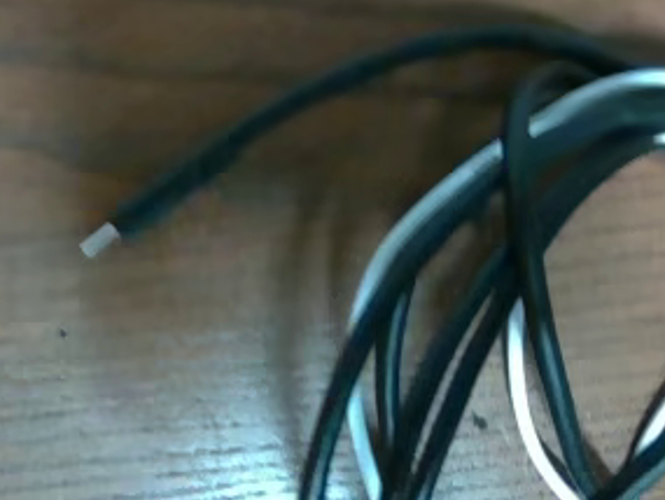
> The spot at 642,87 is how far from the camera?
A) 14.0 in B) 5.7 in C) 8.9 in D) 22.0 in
B) 5.7 in
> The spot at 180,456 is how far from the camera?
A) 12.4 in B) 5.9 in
B) 5.9 in
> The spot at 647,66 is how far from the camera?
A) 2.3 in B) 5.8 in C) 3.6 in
B) 5.8 in
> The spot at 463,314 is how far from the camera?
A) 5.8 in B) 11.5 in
A) 5.8 in
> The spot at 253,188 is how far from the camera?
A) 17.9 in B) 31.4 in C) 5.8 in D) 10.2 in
C) 5.8 in
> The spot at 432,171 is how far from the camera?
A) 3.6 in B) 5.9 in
B) 5.9 in
